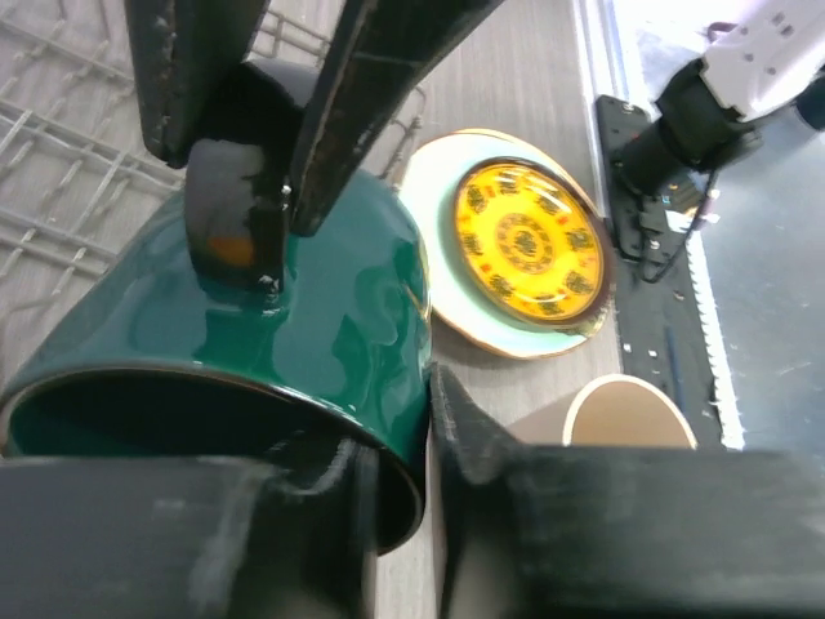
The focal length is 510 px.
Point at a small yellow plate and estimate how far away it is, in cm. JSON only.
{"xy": [531, 241], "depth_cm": 41.3}
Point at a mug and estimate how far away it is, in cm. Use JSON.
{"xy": [170, 361], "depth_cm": 8.0}
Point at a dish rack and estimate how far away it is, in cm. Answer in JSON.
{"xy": [81, 183], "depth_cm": 32.0}
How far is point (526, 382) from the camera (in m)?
0.395
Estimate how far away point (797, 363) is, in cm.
52.8
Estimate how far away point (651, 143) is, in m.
0.475
